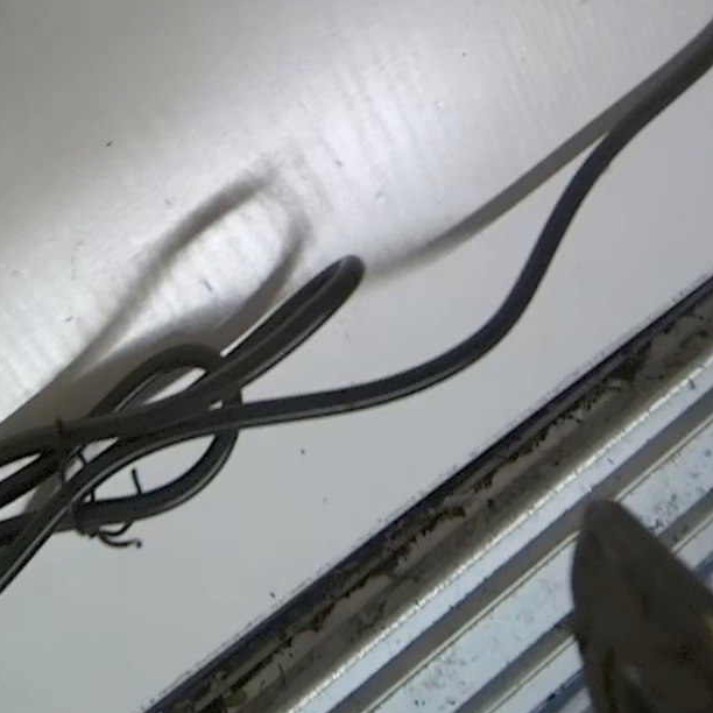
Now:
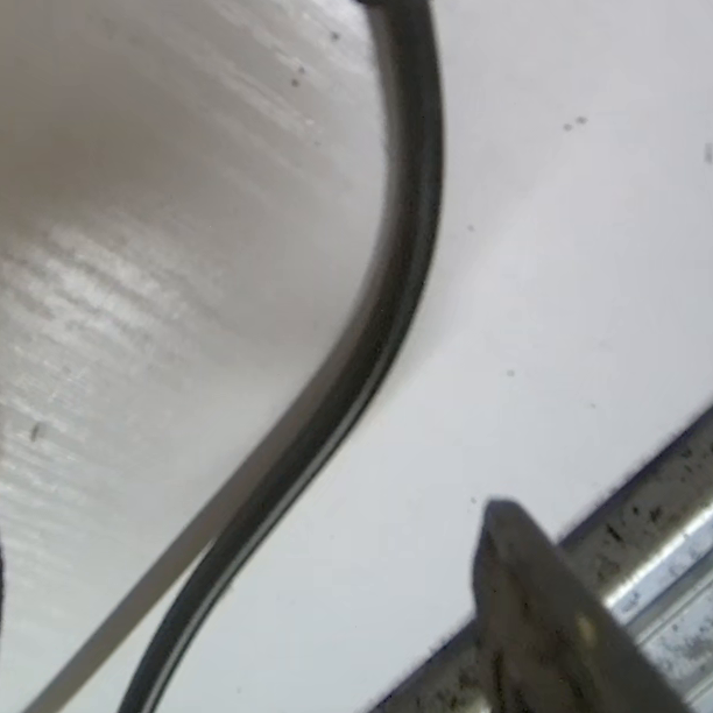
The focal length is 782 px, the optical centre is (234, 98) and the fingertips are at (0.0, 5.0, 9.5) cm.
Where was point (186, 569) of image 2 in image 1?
[590, 146]
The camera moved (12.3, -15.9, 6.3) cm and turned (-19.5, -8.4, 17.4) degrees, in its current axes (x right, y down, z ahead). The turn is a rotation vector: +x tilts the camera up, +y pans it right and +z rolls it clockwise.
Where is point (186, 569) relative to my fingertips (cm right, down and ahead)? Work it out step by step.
Match in image 1: (590, 146)
Lens distortion: small
Corrected for the turn = (590, 146) rotated by (19.5, 8.4, -17.4) degrees = (722, -279)
Disparity in y = -279 - 569 = -848 px
Pixels from centre = -279 - 98 = -377 px
Depth = (focal length * move down - pixels from centre * move ahead) / disparity = (782 * (-15.9) - (-377) * 6.3) / (-848) = (-12433.8 - (-2375.1)) / (-848) = -10058.7 / (-848) = 11.9 cm
Right of the camera ~ -0.7 cm
Down from the camera ~ 6.8 cm
Offset = (right, down, depth) - fingertips = (-0.7, 6.8, 11.9) - (0.0, 5.0, 9.5) = (-0.7, 1.8, 2.4) cm
Between the fingers? no
